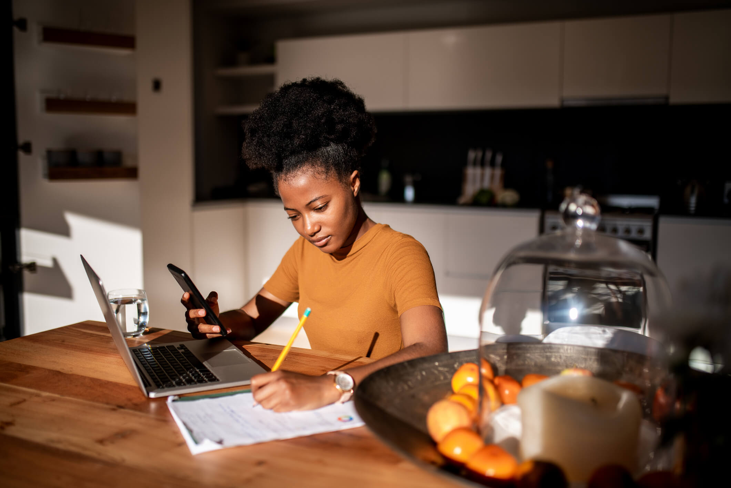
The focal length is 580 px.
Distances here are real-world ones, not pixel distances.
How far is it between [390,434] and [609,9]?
3932 millimetres

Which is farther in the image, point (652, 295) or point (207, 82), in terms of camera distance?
point (207, 82)

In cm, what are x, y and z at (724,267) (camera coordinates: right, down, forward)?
(40, 3, 64)

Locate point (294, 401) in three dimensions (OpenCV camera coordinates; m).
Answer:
(-0.12, 0.26, 0.95)

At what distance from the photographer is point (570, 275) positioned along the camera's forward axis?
2.92 ft

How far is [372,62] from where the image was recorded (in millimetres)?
4059

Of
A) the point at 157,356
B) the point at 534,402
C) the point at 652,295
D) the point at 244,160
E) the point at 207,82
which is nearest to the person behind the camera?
the point at 534,402

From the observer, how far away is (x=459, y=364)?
1038 millimetres

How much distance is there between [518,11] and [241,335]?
338 centimetres

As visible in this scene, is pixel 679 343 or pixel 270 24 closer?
pixel 679 343

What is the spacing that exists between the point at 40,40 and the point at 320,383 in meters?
2.92

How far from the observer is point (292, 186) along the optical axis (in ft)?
4.51

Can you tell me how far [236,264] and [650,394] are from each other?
367cm

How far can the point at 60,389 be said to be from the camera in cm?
107

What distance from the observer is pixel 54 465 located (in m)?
0.79

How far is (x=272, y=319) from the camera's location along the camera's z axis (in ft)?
5.79

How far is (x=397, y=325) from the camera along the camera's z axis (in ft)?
4.88

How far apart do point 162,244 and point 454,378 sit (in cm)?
299

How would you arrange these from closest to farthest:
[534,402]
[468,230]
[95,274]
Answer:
[534,402], [95,274], [468,230]

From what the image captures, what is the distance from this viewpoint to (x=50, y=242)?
10.5 feet

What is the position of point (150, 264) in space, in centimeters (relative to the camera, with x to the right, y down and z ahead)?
(-131, 13, 351)

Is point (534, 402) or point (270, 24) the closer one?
point (534, 402)

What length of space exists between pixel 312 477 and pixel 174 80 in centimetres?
335
